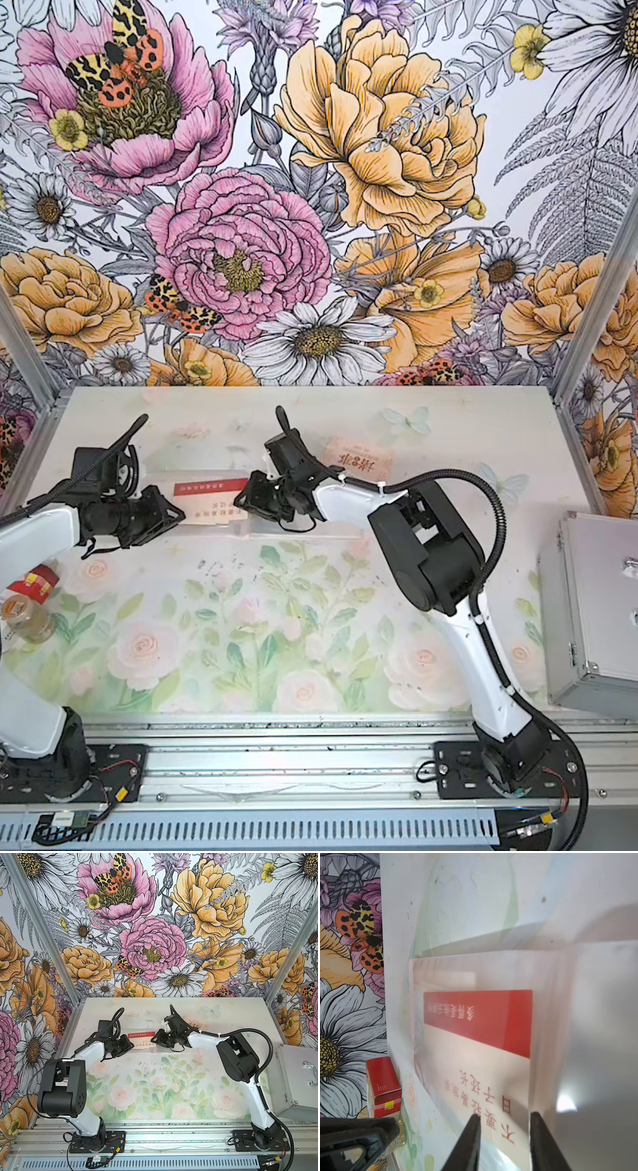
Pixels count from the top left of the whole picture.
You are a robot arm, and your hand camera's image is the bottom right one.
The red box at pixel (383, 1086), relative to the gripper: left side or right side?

left

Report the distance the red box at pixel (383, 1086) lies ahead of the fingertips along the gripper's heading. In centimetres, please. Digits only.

18.9

